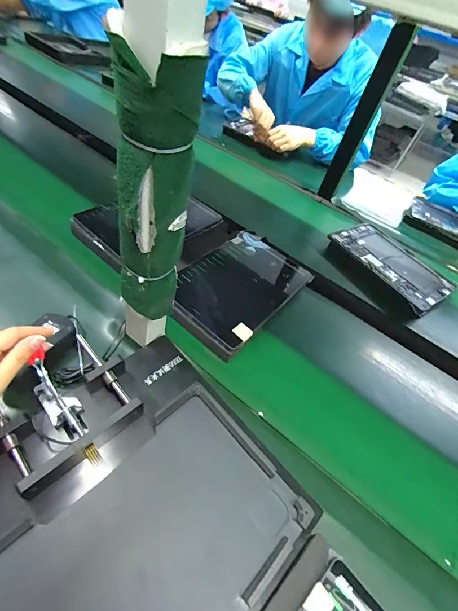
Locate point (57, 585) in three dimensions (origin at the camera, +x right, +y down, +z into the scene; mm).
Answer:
(-148, 239, 292)

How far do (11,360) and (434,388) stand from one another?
60.9 cm

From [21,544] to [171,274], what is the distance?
28.5 centimetres

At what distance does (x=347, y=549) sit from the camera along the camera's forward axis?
0.35 metres

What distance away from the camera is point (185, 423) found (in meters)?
0.39

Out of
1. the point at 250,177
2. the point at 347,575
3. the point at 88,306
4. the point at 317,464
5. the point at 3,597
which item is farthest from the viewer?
the point at 250,177

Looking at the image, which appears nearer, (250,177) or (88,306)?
(88,306)

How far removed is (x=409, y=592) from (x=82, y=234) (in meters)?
0.65

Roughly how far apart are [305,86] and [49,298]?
3.776 ft

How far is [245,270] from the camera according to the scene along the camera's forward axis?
1.908 ft

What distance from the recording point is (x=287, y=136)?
38.79 inches

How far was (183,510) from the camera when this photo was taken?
342 mm

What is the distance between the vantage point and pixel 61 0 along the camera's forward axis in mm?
1197

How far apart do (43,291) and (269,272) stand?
1.244 ft

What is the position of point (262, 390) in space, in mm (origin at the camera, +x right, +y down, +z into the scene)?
(48, 121, 484)

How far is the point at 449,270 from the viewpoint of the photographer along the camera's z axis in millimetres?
807

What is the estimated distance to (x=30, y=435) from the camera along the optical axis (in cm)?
36.0

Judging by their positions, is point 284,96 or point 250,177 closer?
point 250,177

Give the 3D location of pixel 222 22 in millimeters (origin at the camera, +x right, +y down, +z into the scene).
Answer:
(-29, -1216, 1309)

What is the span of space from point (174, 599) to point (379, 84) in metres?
0.95

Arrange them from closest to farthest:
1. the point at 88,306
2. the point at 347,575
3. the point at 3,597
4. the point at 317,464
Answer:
the point at 3,597 < the point at 347,575 < the point at 317,464 < the point at 88,306

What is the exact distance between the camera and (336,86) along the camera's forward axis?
3.530 ft

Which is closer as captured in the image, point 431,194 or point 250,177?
point 250,177
